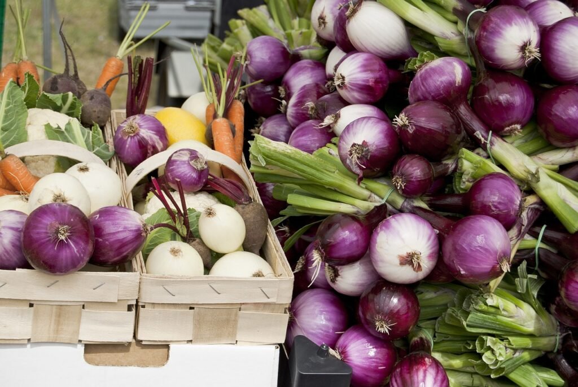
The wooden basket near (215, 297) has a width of 18.1 cm.
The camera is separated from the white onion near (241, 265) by 112.1 cm.
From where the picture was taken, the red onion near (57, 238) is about 98.8 cm away.
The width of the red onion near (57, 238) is 8.2 cm.
